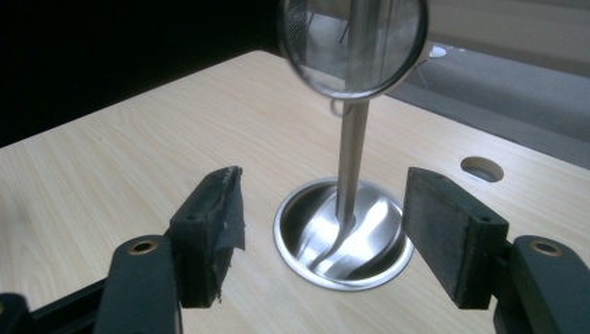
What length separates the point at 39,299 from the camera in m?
0.277

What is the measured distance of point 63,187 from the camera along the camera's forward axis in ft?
1.259

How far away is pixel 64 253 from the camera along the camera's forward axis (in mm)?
311

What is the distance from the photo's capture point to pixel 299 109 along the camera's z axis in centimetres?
49.5

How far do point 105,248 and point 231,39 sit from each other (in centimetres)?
68.8

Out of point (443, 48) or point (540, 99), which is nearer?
point (540, 99)

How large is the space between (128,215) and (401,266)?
0.299 m

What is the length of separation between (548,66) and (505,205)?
1.582 m

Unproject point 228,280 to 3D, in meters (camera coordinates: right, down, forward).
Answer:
(-0.061, 0.106, 0.282)

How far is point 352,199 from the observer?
0.938 feet

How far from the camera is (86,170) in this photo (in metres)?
0.405

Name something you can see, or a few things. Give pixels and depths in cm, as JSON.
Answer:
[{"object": "strainer", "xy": [354, 43], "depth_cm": 18.1}, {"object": "pale wood-grain worktop", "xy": [105, 173], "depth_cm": 39.9}]

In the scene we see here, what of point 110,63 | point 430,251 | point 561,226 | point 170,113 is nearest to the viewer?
point 430,251

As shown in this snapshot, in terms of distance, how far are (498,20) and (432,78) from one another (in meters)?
0.767

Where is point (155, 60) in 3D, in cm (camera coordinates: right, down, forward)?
(-36.3, -27.6, 78.3)

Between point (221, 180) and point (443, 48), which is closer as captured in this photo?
point (221, 180)

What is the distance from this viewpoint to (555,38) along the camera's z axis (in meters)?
1.374

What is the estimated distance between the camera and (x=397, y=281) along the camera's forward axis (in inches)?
10.72
